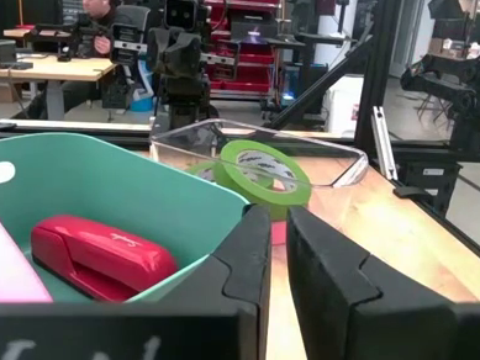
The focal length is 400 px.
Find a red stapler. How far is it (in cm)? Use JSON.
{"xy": [110, 263], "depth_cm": 32.8}
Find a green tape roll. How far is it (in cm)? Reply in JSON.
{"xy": [247, 153], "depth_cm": 51.2}
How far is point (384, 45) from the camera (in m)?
0.73
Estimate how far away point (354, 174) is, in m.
0.42
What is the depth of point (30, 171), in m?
0.40
